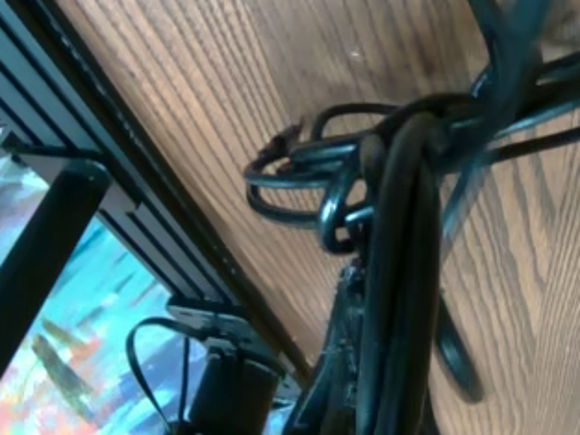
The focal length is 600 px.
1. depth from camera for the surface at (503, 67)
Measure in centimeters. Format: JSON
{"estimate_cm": 19.3}
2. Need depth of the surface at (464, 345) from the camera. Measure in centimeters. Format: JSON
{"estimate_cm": 42.8}
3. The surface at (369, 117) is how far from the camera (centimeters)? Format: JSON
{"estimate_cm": 25.4}
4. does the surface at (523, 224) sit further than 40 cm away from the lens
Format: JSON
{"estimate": false}
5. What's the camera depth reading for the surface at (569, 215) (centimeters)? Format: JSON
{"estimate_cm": 26.5}
